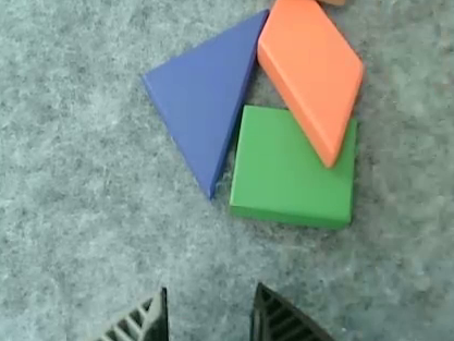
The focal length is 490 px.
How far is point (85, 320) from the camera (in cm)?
14.4
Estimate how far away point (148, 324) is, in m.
0.109
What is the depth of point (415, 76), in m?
0.156
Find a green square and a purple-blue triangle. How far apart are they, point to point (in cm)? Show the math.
Green square: at (282, 183), depth ≈ 13.9 cm
Purple-blue triangle: at (197, 88), depth ≈ 15.1 cm
Difference in the image plane ≈ 3.9 cm
Depth difference = 15.1 − 13.9 = 1.2 cm
Total distance = √(difference in the image plane² + depth difference²) = √(3.9² + 1.2²) = 4.1 cm
